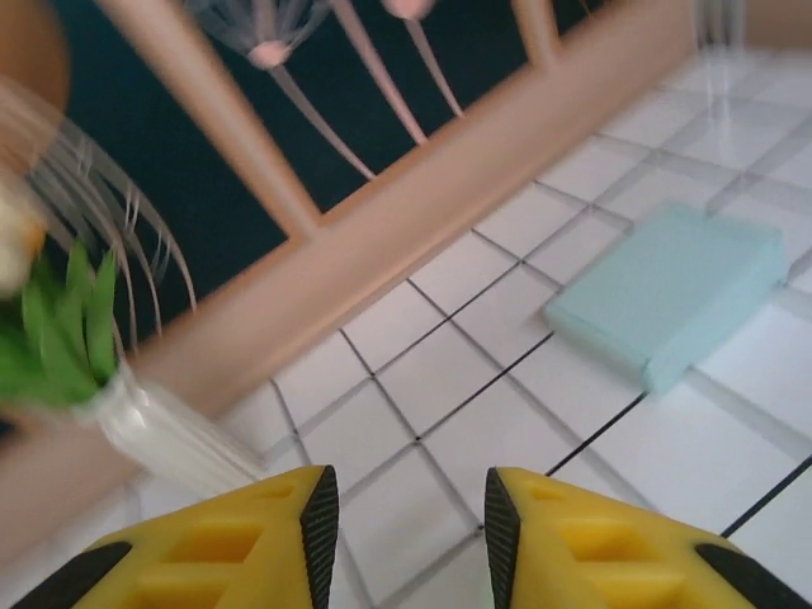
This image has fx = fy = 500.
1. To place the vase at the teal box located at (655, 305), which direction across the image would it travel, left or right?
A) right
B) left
A) right
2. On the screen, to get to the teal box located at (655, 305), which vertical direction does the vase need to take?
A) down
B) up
B) up
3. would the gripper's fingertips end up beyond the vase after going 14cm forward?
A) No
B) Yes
A) No
